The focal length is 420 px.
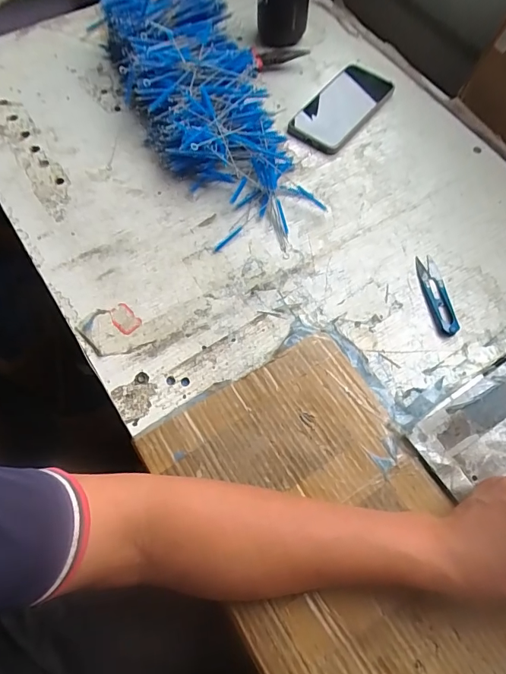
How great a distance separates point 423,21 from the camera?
761 millimetres

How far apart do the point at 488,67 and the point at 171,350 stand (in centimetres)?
58.8

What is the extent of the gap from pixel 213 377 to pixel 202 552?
174 mm

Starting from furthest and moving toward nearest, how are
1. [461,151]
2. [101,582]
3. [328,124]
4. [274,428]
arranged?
[328,124] → [461,151] → [274,428] → [101,582]

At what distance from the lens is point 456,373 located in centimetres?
43.2

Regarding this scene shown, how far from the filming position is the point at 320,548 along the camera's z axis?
30.3 centimetres

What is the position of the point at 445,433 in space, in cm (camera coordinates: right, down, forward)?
(18.2, 9.2, 39.2)

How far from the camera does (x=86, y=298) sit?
1.525ft

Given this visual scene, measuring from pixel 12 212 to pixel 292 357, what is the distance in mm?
377

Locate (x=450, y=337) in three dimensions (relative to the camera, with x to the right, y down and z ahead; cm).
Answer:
(21.1, 0.1, 45.2)

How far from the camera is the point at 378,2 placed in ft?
2.432

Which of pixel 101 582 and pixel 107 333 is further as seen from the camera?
pixel 107 333

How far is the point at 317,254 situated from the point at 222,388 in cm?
19.7

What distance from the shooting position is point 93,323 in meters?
0.452

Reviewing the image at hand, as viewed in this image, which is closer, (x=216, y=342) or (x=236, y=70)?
(x=216, y=342)

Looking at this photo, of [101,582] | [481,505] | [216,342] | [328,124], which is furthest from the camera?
[328,124]

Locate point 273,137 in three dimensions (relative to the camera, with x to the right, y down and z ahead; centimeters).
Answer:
(2.5, -24.9, 54.6)

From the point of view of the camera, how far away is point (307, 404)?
1.348 feet

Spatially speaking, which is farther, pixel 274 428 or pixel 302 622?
pixel 274 428

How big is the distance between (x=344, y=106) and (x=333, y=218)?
67.9 centimetres

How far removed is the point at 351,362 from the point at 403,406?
67 millimetres

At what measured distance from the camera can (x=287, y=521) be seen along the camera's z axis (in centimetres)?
31.1

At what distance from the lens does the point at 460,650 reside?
1.043ft
